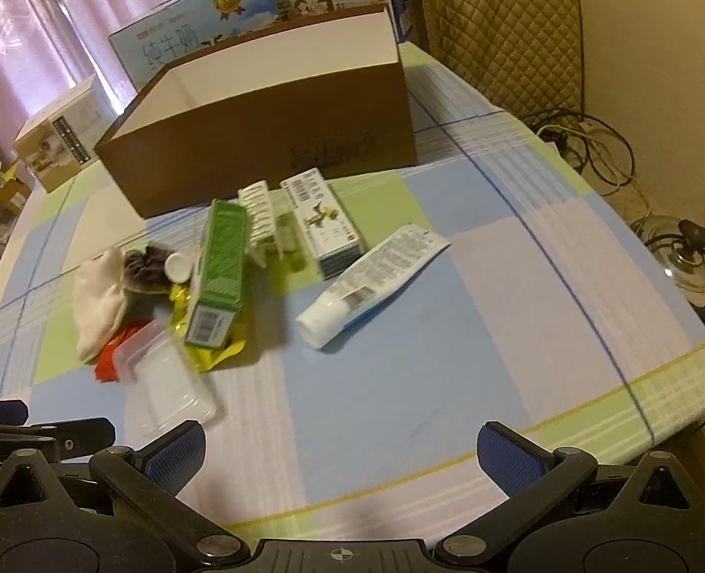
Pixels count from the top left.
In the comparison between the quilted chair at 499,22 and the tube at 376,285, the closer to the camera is the tube.
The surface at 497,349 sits twenty-seven centimetres from the camera.
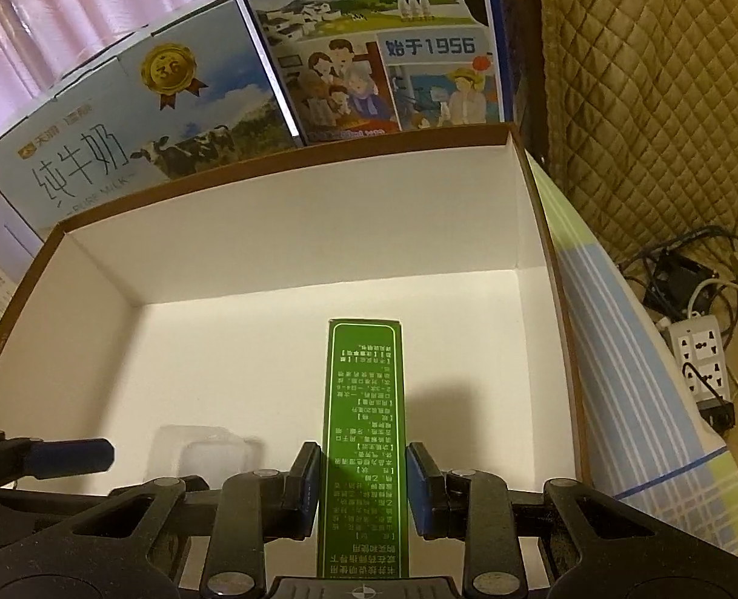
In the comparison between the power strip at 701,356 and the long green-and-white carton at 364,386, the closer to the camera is the long green-and-white carton.
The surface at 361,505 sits thirteen centimetres from the camera.
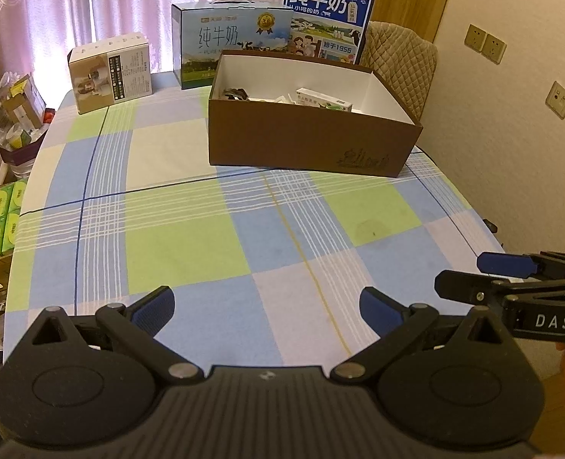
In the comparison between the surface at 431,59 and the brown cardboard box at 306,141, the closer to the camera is the brown cardboard box at 306,141.
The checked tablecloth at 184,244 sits thirty-five centimetres from the camera.
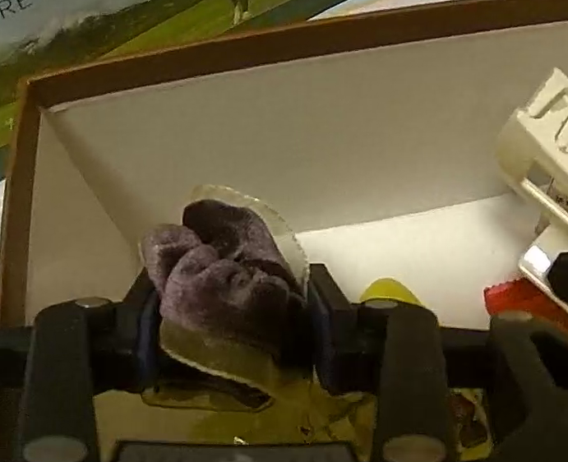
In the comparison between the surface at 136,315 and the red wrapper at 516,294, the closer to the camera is the surface at 136,315.
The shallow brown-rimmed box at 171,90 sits sixteen centimetres from the camera.
